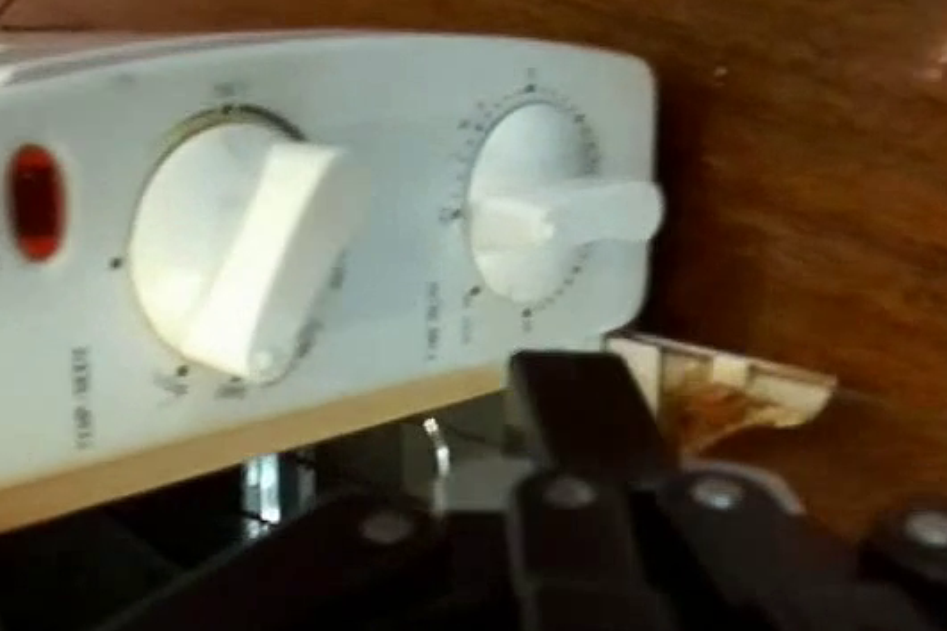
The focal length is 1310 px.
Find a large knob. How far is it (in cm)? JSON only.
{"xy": [243, 243], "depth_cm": 19.6}
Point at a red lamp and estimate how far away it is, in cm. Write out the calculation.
Pixel: (38, 205)
Edge pixels: (35, 145), (35, 261)
Apparent span = 261 - 145 = 116 px
Physical span ≈ 1.6 cm
Distance from the camera = focal length × physical span / apparent span = 1310 × 1.6 / 116 = 18.1 cm
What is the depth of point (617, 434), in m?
0.143
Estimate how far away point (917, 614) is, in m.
0.101
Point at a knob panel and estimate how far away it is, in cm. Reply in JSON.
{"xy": [403, 316], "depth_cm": 23.8}
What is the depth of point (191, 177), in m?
0.196
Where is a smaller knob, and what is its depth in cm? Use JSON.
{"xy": [537, 207], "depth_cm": 23.6}
